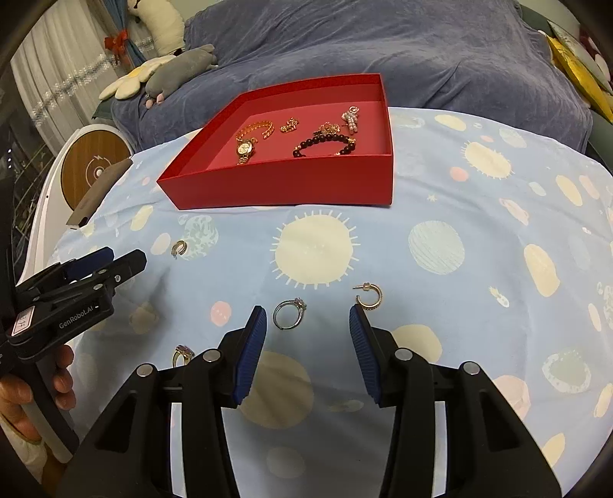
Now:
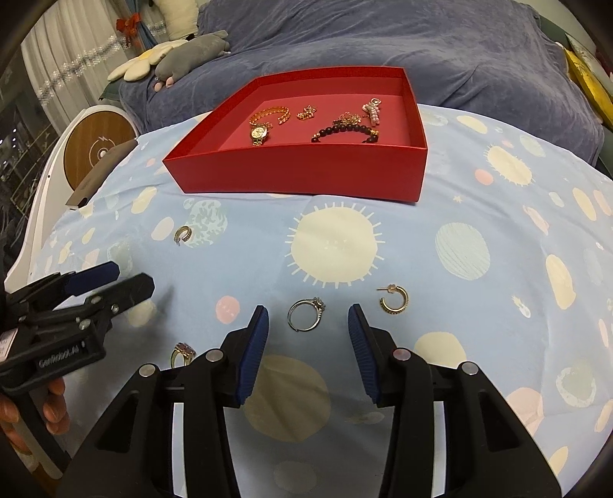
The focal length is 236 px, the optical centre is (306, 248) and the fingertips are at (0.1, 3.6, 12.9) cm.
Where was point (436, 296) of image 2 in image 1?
[409, 291]
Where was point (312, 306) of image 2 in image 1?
[294, 306]
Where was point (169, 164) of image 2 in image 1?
[163, 184]
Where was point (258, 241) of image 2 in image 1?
[245, 251]
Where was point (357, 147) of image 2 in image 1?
[333, 159]
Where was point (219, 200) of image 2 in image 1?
[210, 215]
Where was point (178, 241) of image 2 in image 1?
[175, 255]
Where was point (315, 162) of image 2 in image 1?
[296, 175]
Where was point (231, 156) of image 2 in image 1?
[219, 174]
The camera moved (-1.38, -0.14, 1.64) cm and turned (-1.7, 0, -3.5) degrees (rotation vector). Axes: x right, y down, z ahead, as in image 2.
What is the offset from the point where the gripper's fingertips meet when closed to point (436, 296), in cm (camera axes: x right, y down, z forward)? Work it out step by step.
Match in image 1: (409, 291)
Lens distortion: too large to triangulate
Estimated depth ~ 12.9 cm
Right of the camera ~ 8.0 cm
Down from the camera ~ 3.0 cm
From the fingertips = (right, down, depth) - fingertips = (8.0, 3.0, 12.9) - (0.1, 3.6, 12.9) = (7.9, -0.6, 0.0) cm
Would closing now pinch that exact spot? no
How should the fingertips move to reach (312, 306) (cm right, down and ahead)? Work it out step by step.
Match in image 1: (294, 306)
Lens distortion: small
Corrected for the turn = (294, 306) rotated by (1.7, 0, 3.5) degrees = (291, 298)
Disparity in x = 291 - 312 = -21 px
Pixels from centre = 291 - 306 = -15 px
Depth = (focal length * move right - pixels from centre * move ahead) / disparity = (236 * (-1.38) - (-15) * 1.64) / (-21) = (-325.68 - (-24.6)) / (-21) = -301.08 / (-21) = 14.3 cm
Right of the camera = (x - centre x) * depth / focal length = (312 - 306) * 14.3 / 236 = 0.4 cm
Down from the camera = (y - centre y) * depth / focal length = (306 - 248) * 14.3 / 236 = 3.5 cm
From the fingertips = (right, down, depth) - fingertips = (0.4, 3.5, 14.3) - (0.1, 3.6, 12.9) = (0.3, -0.1, 1.4) cm
Would closing now pinch that exact spot? maybe
